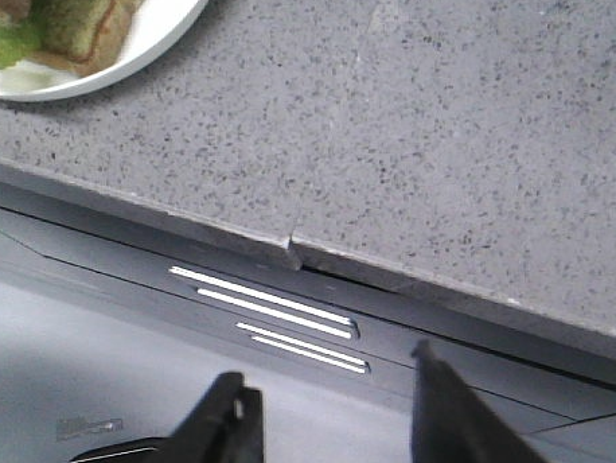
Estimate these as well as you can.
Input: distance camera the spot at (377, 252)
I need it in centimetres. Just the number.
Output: 27.8
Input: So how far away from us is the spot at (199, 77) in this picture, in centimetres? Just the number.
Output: 31.7
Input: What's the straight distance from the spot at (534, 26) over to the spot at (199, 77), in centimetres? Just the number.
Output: 15.7
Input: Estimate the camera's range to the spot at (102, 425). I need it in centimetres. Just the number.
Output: 125.8
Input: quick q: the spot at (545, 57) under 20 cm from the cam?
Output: no
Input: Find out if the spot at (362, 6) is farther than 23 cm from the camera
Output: yes
